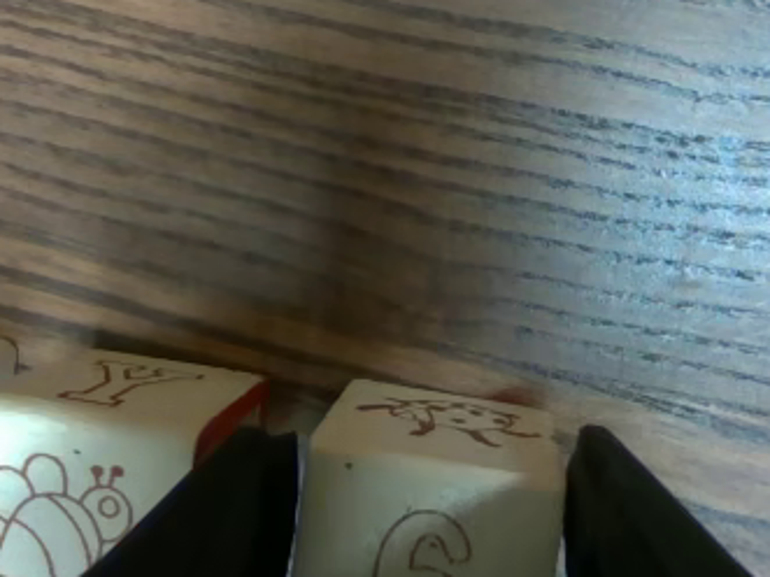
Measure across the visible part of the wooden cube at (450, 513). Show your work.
True span ≈ 3.0 cm
Opposite edges: (303, 498), (562, 526)
Span in the image = √((562 - 303)² + (526 - 498)²) = 261 px
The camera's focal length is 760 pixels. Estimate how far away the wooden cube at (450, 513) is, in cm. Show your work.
Depth = focal length × true span / span in the image = 760 × 3.0 / 261 = 8.7 cm
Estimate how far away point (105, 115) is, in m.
0.123
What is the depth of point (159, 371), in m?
0.113
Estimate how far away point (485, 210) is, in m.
0.115
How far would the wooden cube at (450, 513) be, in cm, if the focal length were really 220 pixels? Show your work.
Depth = focal length × true span / span in the image = 220 × 3.0 / 261 = 2.5 cm
